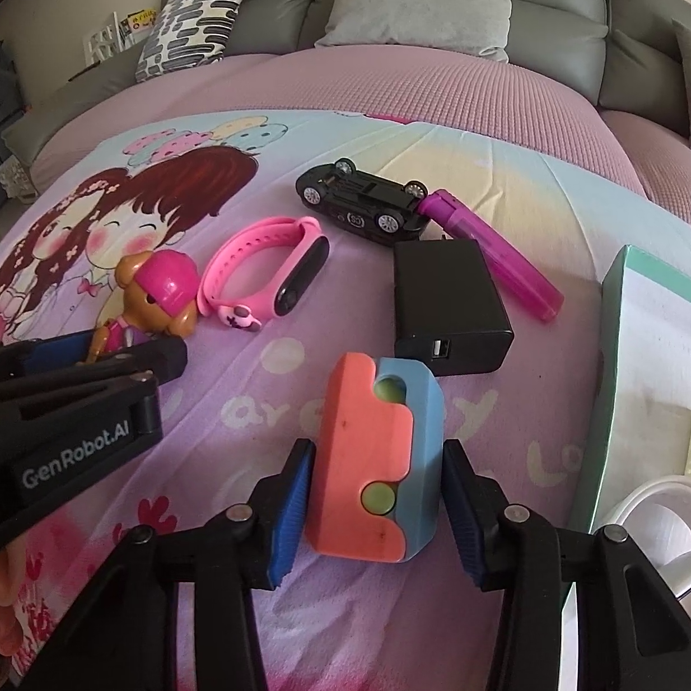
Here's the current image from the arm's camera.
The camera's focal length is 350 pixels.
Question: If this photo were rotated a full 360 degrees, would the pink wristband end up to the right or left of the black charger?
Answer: left

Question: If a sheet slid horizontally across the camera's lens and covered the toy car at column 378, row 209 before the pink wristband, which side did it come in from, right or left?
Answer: right

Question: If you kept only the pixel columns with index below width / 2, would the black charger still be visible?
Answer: no

